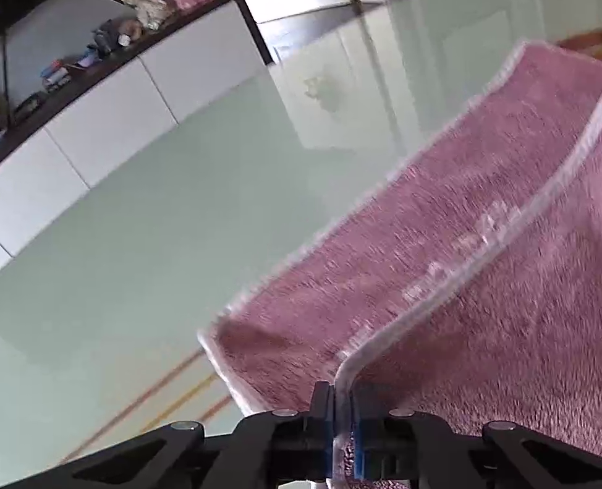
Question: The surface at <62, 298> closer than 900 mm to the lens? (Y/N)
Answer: Y

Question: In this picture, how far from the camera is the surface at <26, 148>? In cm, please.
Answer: The surface at <26, 148> lies at roughly 133.3 cm from the camera.

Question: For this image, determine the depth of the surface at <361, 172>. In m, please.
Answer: The distance between the lens and the surface at <361, 172> is 0.330 m.

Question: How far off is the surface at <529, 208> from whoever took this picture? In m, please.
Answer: Seen from the camera, the surface at <529, 208> lies at a depth of 0.213 m.

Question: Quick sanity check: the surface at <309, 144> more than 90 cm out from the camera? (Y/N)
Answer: N

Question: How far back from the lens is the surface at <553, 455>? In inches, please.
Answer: The surface at <553, 455> has a depth from the camera of 2.9 in.

